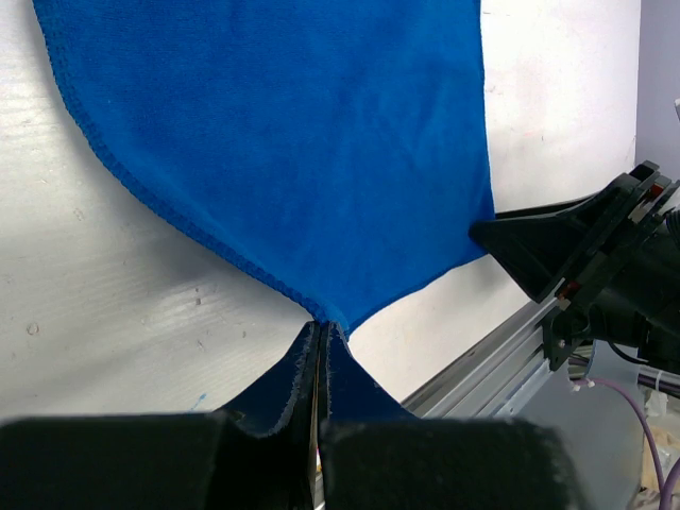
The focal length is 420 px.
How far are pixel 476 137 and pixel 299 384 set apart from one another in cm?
29.6

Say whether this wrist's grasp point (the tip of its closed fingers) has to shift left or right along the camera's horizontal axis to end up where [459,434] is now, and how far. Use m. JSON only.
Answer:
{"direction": "right", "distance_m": 0.017}

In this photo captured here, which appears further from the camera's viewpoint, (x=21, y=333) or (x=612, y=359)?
(x=612, y=359)

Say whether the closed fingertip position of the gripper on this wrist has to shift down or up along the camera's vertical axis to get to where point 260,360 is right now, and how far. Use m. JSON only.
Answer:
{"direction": "down", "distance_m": 0.032}

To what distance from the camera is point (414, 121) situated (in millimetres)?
283

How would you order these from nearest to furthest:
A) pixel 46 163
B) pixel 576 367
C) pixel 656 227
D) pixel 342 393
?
pixel 342 393, pixel 46 163, pixel 656 227, pixel 576 367

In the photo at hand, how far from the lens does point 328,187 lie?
0.239 m

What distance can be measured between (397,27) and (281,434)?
0.273 meters

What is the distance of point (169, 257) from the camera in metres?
0.188

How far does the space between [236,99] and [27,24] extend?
80 mm

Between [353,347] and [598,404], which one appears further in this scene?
[598,404]

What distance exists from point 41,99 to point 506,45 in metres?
0.342

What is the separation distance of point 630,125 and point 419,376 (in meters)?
0.520

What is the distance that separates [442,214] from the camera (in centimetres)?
31.3

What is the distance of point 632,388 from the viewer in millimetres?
727

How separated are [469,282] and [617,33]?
415 mm

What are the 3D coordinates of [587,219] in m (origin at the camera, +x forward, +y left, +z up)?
(0.269, -0.157, 0.026)

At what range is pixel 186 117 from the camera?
0.183 meters

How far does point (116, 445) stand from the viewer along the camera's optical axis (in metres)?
0.032

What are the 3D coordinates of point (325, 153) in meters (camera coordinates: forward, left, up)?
(0.235, 0.012, 0.060)

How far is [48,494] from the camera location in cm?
3.0

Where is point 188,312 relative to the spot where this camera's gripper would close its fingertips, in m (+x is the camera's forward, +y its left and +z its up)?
(0.049, 0.067, -0.002)

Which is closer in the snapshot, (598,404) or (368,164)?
(368,164)

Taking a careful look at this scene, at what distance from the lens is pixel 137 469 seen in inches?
1.21

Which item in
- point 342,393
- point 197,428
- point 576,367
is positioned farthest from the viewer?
point 576,367

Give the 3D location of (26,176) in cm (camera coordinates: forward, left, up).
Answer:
(15.1, 11.8, 3.0)

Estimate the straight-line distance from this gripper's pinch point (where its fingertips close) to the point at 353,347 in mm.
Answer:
129
